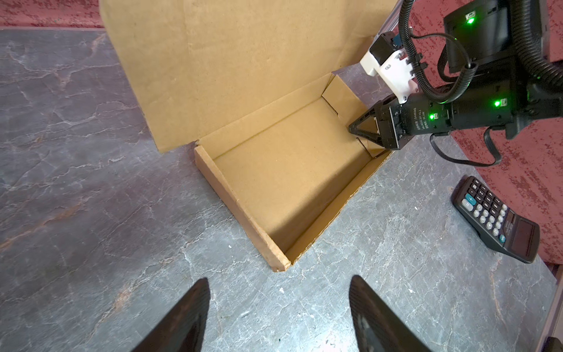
[request] Can you tell how far the surface at (367, 251) is from the camera?
[reply] Close to 11.9 inches.
[request] I'm wondering how far the surface at (46, 161) is from the surface at (477, 246).
[reply] approx 26.9 inches
[request] How far are the surface at (173, 20) and the surface at (419, 107) from each other?
[reply] It's about 11.6 inches.
[request] distance from camera to the surface at (419, 107)?
[reply] Roughly 10.5 inches from the viewpoint.
[request] Depth reading at the surface at (173, 20)?
[reply] Depth: 4.3 inches.
[request] Are the camera and the surface at (46, 161) separated by more than 4 inches? Yes or no?
[reply] Yes
[request] how far apart the surface at (411, 207) and the surface at (367, 251)
[reply] Around 5.5 inches.
[request] Is the surface at (505, 78) more distant from the camera than 4 inches? Yes or no?
[reply] Yes
